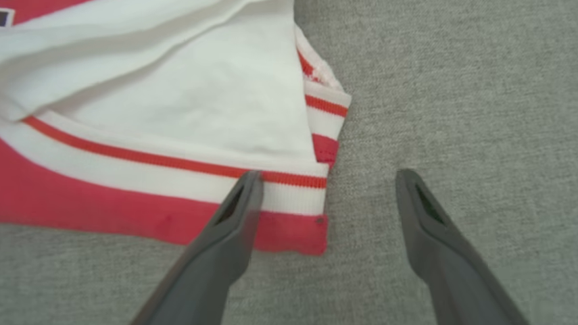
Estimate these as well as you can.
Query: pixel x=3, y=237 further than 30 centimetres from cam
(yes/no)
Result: no
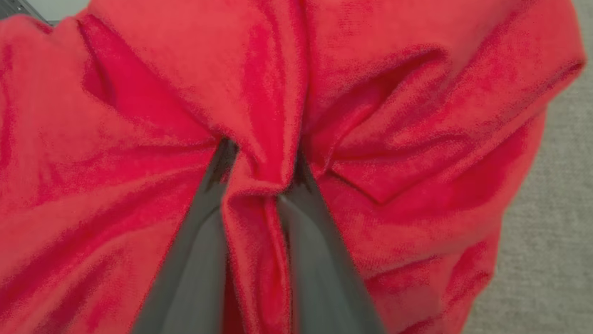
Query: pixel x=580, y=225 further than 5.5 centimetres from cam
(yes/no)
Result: yes
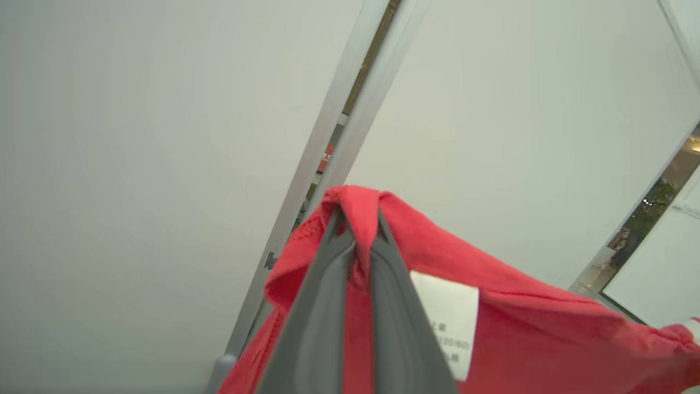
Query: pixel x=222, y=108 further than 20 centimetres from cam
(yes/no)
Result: yes
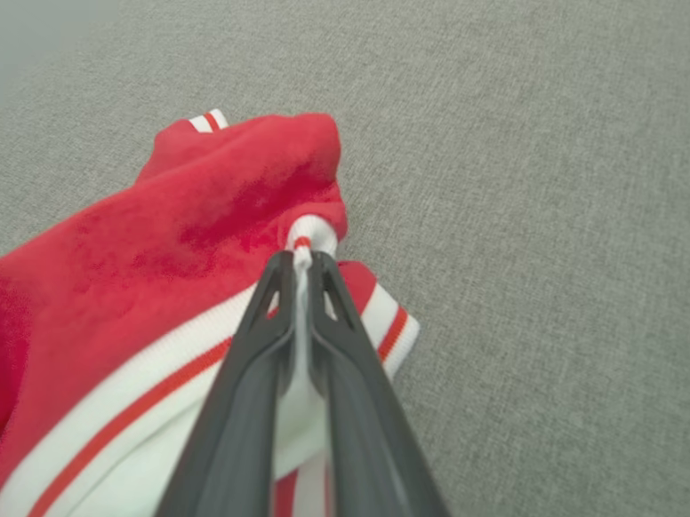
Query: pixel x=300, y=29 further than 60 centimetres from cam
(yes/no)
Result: no
